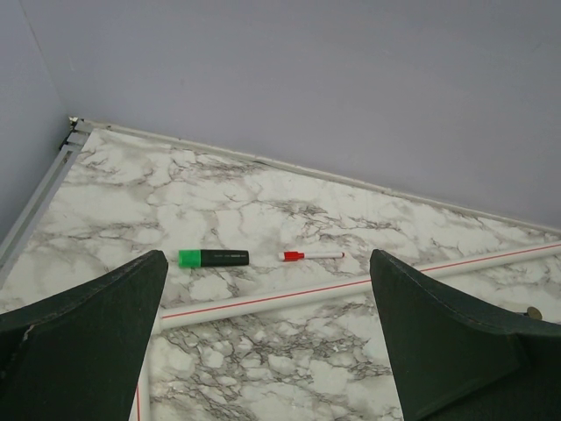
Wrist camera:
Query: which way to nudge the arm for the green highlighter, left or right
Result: In this image, the green highlighter sits on the gripper's left.
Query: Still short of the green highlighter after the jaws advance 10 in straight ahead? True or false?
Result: false
